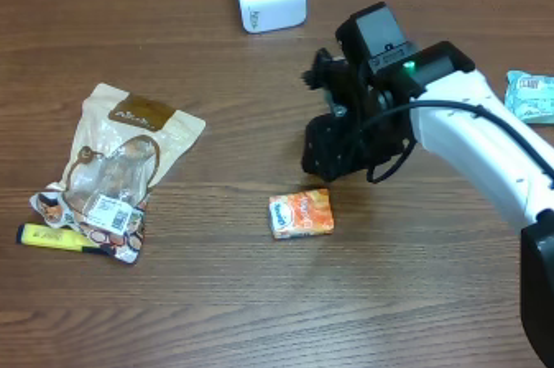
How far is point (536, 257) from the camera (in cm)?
48.8
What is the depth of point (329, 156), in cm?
79.1
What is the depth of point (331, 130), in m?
0.801
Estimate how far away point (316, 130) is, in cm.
79.3
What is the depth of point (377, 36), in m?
0.707
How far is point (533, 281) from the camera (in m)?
0.510
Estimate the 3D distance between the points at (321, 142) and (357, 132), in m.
0.043
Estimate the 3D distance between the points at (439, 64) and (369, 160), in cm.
19.0
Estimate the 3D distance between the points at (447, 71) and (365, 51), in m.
0.114
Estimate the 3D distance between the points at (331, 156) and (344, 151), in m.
0.018
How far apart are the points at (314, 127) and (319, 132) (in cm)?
0.7
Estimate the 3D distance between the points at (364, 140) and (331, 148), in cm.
4.2
